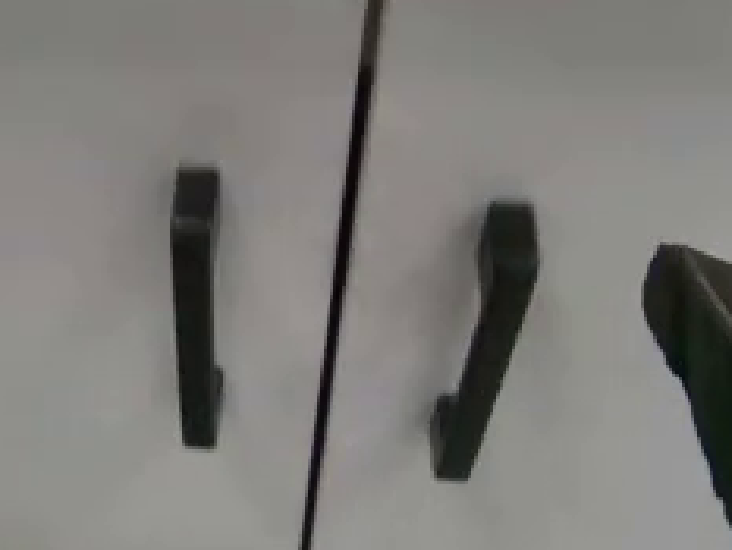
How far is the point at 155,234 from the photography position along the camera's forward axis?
0.29 meters

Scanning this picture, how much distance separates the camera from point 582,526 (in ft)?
1.29

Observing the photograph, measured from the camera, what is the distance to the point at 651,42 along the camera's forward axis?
235 millimetres

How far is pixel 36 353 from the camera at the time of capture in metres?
0.33

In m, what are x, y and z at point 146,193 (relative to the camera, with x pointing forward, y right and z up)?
(0.280, -0.061, 0.023)

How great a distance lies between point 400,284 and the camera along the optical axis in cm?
30.0

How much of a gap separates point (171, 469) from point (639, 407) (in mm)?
169

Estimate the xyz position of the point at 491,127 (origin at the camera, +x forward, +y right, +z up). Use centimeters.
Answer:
(25.4, 2.8, 3.5)

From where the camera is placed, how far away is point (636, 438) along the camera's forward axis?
349 mm

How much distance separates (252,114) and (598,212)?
0.297 ft

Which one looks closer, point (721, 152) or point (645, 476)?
point (721, 152)

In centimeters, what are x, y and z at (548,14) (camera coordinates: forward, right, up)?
(22.9, 3.7, 5.5)

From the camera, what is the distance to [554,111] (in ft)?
0.82

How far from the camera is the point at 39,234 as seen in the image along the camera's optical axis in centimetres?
29.1

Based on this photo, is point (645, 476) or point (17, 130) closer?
point (17, 130)

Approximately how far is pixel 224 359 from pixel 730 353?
22.8cm

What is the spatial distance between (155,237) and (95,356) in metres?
0.06

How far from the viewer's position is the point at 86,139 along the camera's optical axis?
0.27 meters

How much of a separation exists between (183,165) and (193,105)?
0.02m

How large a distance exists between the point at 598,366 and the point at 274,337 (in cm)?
9.7
